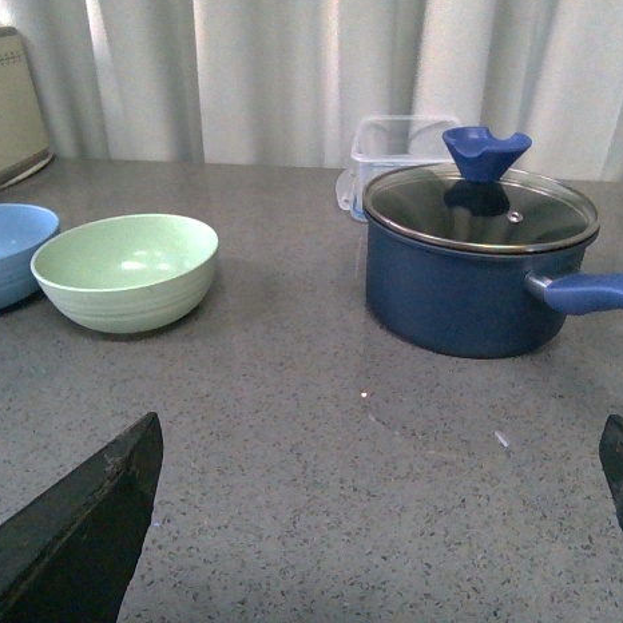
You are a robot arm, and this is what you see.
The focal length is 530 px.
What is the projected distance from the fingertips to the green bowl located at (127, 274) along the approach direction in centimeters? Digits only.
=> 34.1
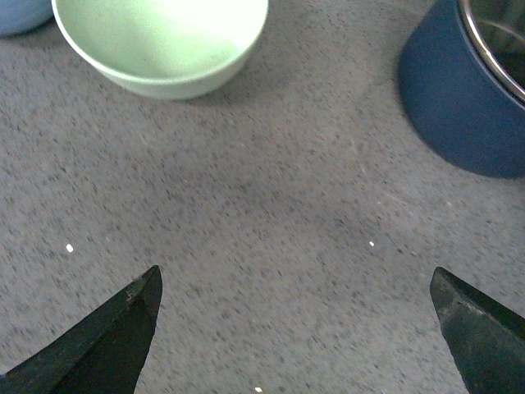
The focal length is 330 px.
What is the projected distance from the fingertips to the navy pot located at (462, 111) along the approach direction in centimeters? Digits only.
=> 14.4
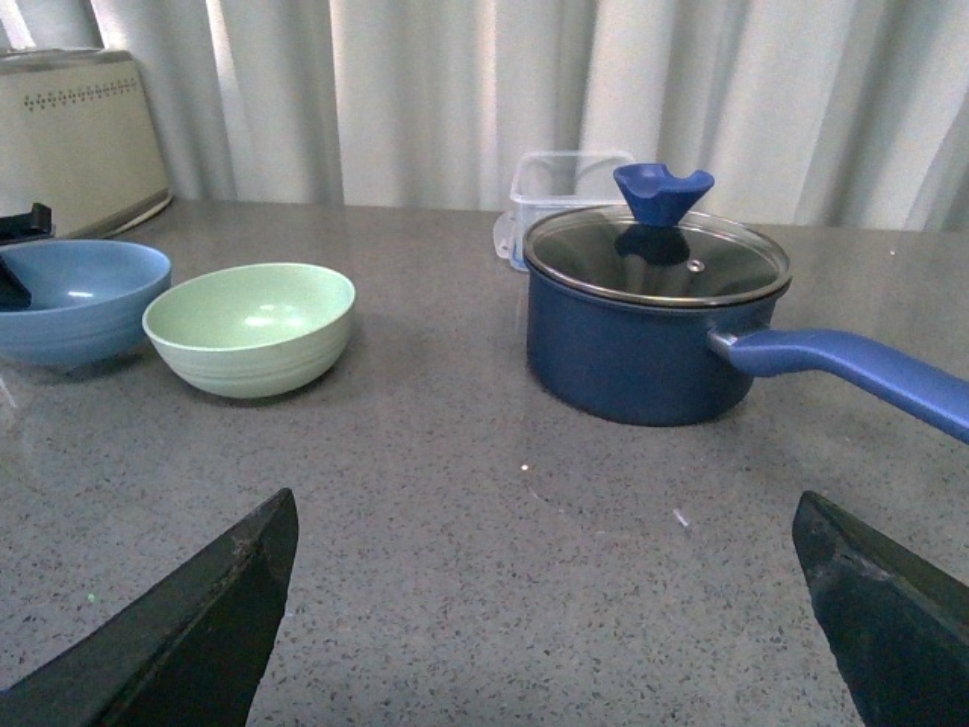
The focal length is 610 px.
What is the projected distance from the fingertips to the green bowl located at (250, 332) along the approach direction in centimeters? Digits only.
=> 33.8
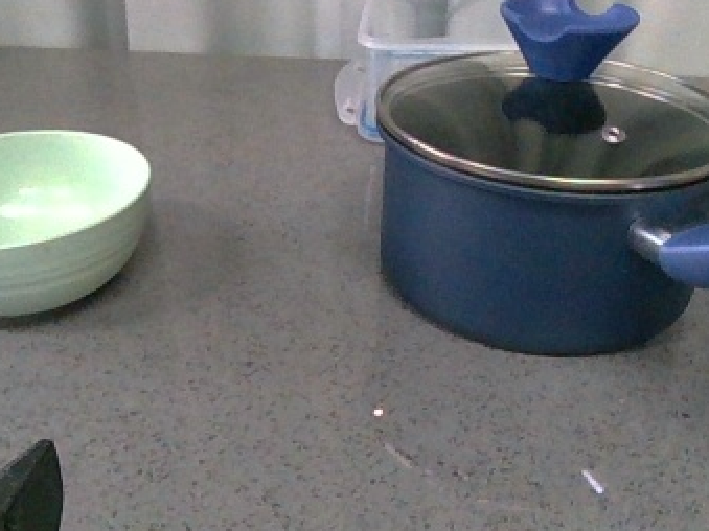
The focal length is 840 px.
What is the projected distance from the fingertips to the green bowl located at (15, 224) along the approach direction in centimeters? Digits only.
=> 34.3
